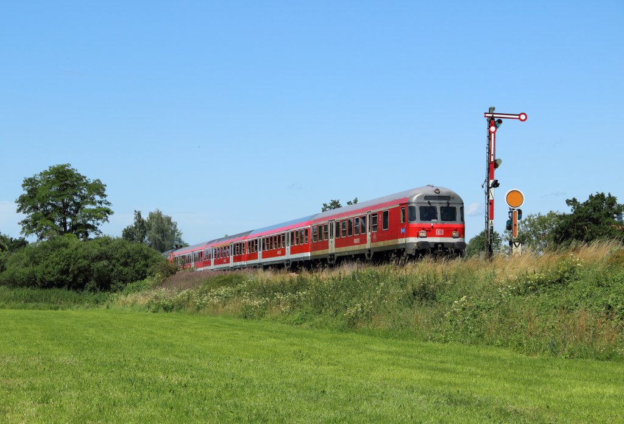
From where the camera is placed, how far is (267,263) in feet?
155

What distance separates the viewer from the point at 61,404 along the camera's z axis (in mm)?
8016

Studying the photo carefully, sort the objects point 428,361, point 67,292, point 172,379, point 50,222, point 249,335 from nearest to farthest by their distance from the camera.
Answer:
point 172,379, point 428,361, point 249,335, point 67,292, point 50,222

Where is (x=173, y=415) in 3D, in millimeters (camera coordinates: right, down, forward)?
(-1441, 2122, 7707)

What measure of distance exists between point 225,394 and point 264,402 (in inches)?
25.6

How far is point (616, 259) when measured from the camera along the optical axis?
17.9 meters

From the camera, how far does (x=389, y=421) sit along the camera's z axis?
298 inches

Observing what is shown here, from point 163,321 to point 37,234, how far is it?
5476 centimetres

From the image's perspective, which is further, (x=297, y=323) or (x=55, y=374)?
(x=297, y=323)

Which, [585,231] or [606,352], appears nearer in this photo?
[606,352]

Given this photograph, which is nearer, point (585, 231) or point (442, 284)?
point (442, 284)

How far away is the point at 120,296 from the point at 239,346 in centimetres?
2449

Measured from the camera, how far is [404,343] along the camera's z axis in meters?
15.5

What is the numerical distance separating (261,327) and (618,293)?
8.96 metres

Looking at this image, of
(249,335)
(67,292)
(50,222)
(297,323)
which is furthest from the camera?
(50,222)

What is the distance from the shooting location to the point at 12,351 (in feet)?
42.8

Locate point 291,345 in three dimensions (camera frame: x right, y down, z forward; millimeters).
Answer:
(-412, 2689, 14906)

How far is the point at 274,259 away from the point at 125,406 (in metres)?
38.0

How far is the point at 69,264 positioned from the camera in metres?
40.9

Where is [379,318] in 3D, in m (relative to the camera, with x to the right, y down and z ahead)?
(1.73, 2.71, 18.81)

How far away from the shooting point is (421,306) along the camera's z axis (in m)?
18.5

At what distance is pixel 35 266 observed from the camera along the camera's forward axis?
40438 mm

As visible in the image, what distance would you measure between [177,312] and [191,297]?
194 centimetres
